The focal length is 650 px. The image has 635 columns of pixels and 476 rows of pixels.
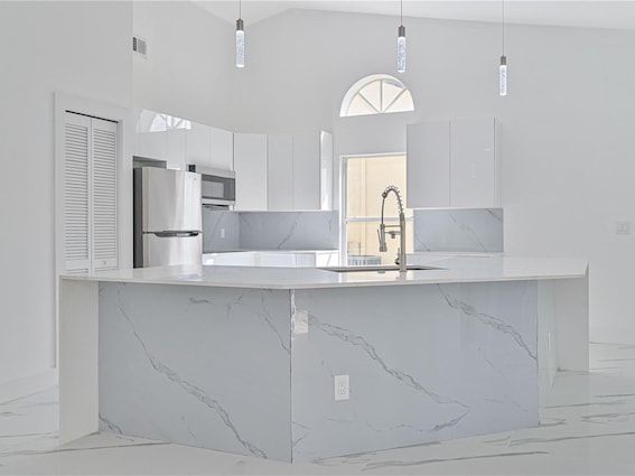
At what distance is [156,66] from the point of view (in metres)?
6.02

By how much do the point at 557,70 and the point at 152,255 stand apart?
3.85 meters

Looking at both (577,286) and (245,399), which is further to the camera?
(577,286)

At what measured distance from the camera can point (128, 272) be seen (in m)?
3.27

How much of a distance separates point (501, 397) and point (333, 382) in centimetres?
90

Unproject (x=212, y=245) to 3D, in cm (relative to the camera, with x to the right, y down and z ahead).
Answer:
(-110, 8, 689)

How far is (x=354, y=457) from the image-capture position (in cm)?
289

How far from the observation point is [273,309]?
286 cm

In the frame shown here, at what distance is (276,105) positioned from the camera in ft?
23.1

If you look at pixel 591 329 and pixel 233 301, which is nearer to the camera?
pixel 233 301

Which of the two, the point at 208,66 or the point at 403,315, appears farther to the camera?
the point at 208,66

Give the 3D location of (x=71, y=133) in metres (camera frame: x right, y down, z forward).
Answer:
(-1.64, -0.69, 4.38)

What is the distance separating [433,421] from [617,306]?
334cm

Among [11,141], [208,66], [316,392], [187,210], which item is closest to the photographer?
[316,392]

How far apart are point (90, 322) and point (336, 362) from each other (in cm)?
130

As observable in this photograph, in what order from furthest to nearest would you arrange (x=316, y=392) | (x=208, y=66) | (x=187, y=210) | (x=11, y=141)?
1. (x=208, y=66)
2. (x=187, y=210)
3. (x=11, y=141)
4. (x=316, y=392)

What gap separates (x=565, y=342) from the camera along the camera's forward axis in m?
4.63

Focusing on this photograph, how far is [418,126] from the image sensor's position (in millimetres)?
6063

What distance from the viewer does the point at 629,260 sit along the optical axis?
561 centimetres

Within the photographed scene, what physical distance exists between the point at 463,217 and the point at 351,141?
4.56ft

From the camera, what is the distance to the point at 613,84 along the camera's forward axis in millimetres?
5626

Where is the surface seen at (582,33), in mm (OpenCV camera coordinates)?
(2331, -1800, 5701)

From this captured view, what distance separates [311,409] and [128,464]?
2.70ft
